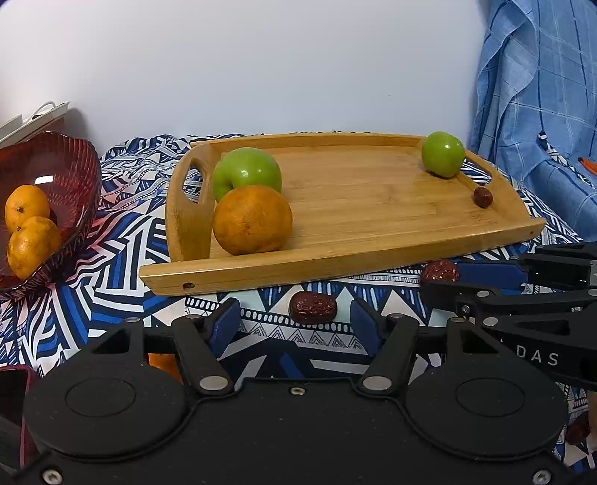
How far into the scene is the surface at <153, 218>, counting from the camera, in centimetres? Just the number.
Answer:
25.0
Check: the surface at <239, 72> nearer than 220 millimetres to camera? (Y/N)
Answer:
N
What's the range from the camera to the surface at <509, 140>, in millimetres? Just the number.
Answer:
468
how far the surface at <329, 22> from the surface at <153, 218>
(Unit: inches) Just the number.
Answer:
18.5
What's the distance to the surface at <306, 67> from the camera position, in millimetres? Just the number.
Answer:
467
